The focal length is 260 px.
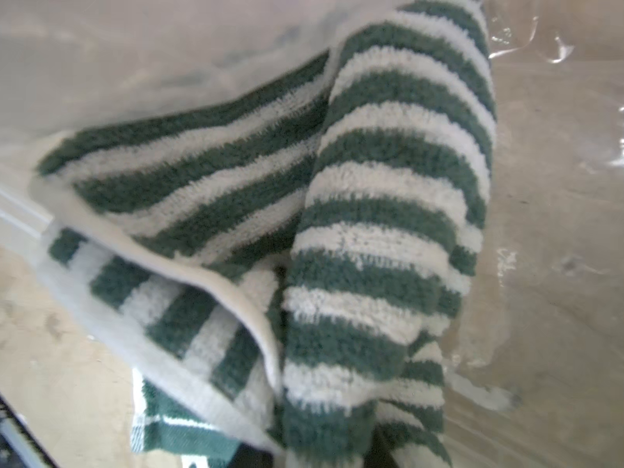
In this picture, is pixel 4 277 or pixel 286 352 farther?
pixel 4 277

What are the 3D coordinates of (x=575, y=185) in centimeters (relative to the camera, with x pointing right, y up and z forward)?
(11.9, 2.0, 12.0)

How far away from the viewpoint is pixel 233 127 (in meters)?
0.091

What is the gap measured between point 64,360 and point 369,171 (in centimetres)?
25.2

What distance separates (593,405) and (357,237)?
13.2 centimetres

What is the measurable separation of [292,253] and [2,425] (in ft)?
0.970

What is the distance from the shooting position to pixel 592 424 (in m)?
0.109

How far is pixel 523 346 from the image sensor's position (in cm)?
11.8

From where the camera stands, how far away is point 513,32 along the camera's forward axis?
0.134m

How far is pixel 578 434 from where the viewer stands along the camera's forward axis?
0.361ft

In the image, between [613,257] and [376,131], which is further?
[613,257]

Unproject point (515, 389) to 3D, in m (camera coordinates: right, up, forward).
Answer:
(0.090, -0.064, 0.117)

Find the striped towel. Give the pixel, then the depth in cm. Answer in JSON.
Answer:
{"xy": [381, 202], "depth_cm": 6.4}

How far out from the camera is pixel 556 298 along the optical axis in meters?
0.117

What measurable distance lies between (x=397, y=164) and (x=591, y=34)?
0.144 m

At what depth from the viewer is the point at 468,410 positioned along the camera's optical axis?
0.396ft

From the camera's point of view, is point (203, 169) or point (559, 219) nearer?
point (203, 169)

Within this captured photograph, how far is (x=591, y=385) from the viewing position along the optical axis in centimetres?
11.1
